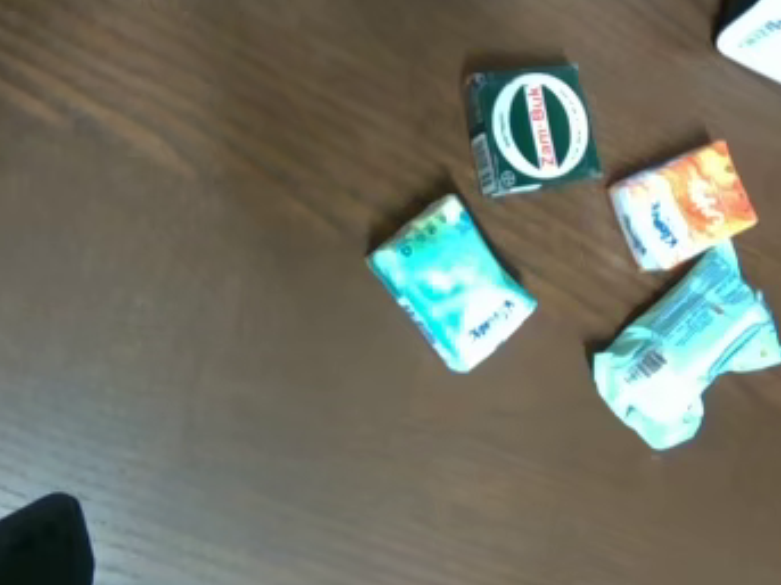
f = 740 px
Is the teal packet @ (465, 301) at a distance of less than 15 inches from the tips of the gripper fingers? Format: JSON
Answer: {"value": true}
